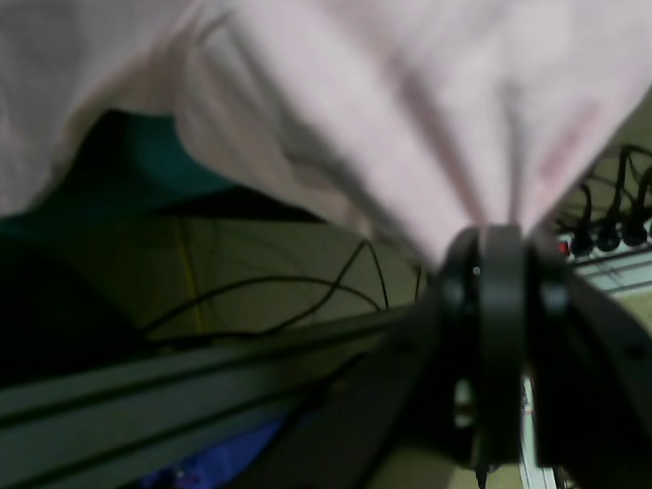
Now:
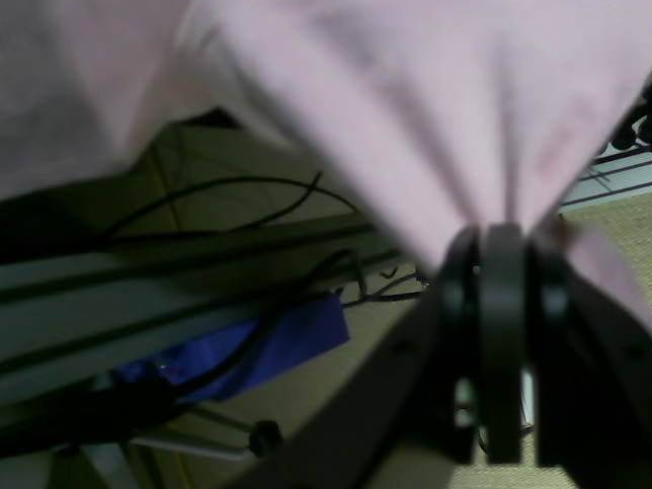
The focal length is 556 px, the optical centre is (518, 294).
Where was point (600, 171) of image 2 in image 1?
[613, 267]
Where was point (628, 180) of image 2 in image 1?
[639, 276]
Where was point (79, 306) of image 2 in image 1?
[112, 415]
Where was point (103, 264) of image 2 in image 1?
[138, 373]
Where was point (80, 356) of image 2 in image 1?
[107, 465]
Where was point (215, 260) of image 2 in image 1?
[242, 365]
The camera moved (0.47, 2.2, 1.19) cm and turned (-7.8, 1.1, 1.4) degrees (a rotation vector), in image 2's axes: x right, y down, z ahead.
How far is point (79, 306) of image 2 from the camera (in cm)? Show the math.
Same point in image 1: (112, 415)
Lens distortion: small
Corrected for the turn = (112, 415) rotated by (7.8, -1.1, -1.4) degrees = (106, 349)
Shift in y = 349 − 306 = 43 px
Pixels from centre = 349 − 294 = 55 px
Depth = (focal length × move down − pixels from centre × move ahead) / shift = (556 × 2.2 − 55 × 1.19) / 43 = (1223.2 − 65.45) / 43 = 1157.75 / 43 = 26.9 cm
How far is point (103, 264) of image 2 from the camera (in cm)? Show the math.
Same point in image 1: (138, 373)
Lens distortion: small
Corrected for the turn = (138, 373) rotated by (7.8, -1.1, -1.4) degrees = (128, 307)
Shift in y = 307 − 264 = 43 px
Pixels from centre = 307 − 294 = 13 px
Depth = (focal length × move down − pixels from centre × move ahead) / shift = (556 × 2.2 − 13 × 1.19) / 43 = (1223.2 − 15.47) / 43 = 1207.73 / 43 = 28.1 cm
